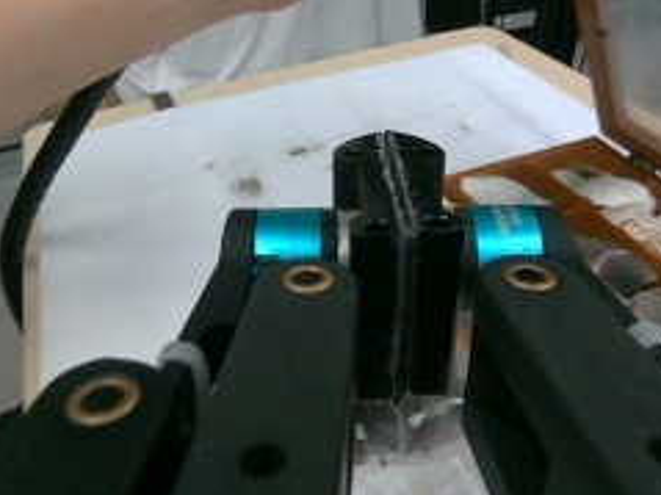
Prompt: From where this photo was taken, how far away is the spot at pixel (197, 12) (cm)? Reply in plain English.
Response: The spot at pixel (197, 12) has a depth from the camera of 32.9 cm.

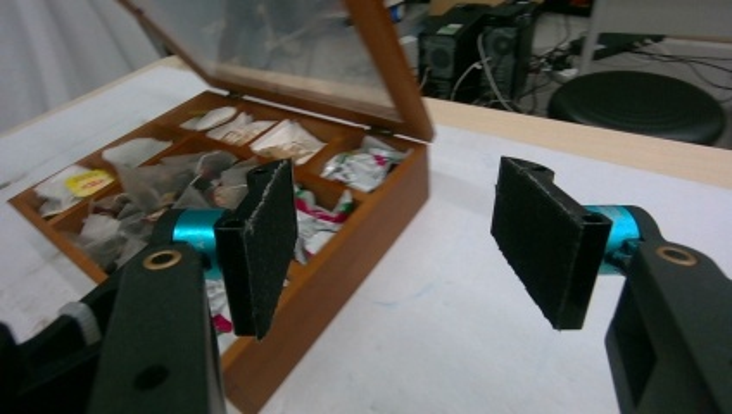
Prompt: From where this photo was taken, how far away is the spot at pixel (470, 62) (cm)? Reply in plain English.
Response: The spot at pixel (470, 62) has a depth from the camera of 156.3 cm.

